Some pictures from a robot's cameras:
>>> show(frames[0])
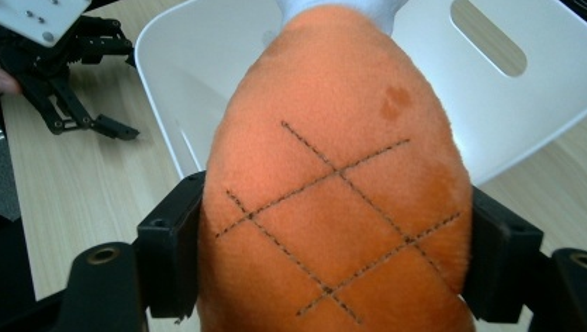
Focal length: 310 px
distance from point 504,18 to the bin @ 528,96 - 65 mm
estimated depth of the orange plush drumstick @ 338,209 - 62 mm
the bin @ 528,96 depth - 251 mm
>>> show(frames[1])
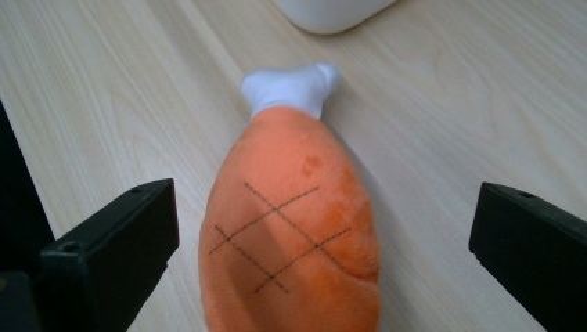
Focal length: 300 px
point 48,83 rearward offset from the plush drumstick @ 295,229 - 95 mm
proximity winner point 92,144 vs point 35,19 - point 92,144
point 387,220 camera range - 157 mm
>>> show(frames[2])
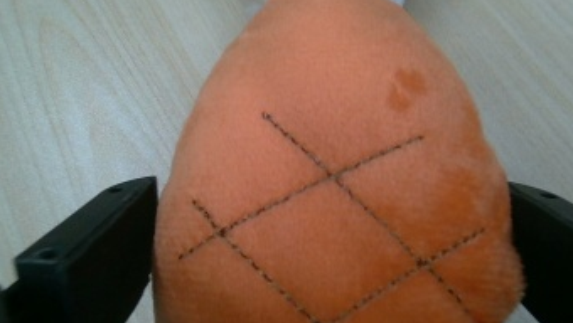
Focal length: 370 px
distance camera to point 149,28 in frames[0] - 194 mm
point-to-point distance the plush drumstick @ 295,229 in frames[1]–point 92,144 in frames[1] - 154 mm
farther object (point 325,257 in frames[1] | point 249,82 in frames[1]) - point 249,82 in frames[1]
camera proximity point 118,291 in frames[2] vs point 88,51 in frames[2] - point 118,291 in frames[2]
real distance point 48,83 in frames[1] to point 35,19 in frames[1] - 62 mm
